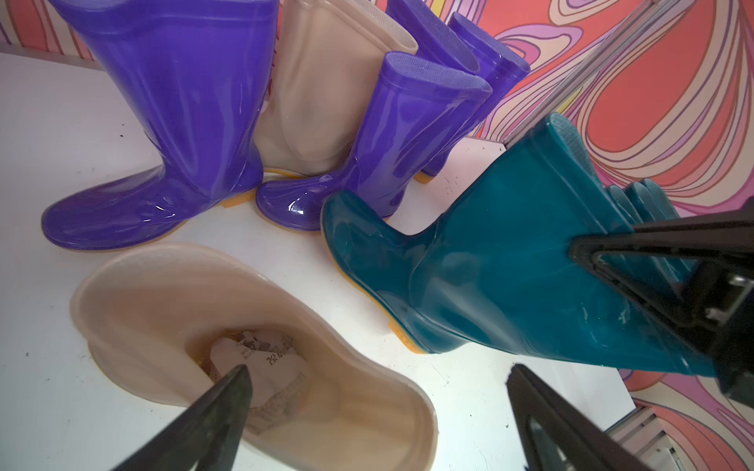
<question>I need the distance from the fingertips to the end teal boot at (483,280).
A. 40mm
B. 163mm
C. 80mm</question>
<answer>B.</answer>
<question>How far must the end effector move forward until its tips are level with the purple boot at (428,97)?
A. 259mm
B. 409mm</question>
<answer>A.</answer>
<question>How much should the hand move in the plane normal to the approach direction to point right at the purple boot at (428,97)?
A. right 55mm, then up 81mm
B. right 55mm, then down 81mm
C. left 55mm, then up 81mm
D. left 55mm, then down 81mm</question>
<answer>A.</answer>
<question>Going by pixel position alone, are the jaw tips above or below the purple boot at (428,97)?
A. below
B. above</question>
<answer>A.</answer>
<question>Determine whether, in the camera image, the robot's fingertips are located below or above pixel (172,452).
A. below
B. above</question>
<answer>B.</answer>
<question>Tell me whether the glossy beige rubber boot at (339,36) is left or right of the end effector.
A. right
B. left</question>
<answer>B.</answer>
